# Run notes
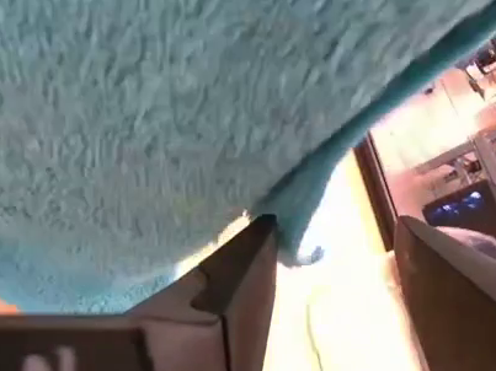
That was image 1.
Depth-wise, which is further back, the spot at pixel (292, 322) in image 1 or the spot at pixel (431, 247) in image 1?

The spot at pixel (292, 322) in image 1

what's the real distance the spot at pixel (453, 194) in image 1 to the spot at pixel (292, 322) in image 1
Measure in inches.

Roughly 108.6 in

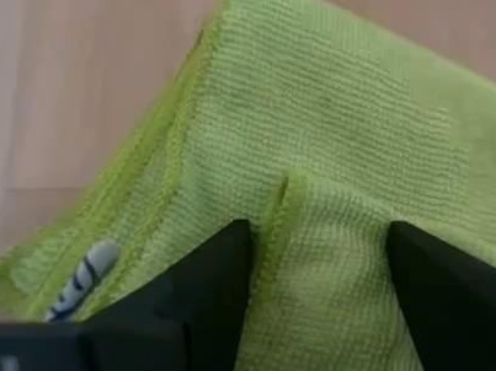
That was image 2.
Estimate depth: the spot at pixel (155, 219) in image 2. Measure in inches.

Roughly 4.2 in

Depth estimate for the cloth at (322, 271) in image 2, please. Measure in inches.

Roughly 4.1 in

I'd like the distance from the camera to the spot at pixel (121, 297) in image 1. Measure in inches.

Roughly 5.3 in

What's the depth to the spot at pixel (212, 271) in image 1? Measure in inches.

Roughly 2.9 in

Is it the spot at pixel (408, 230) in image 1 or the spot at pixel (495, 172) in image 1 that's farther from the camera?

The spot at pixel (495, 172) in image 1

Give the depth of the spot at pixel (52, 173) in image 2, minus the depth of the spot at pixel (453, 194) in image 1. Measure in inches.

-99.8 in

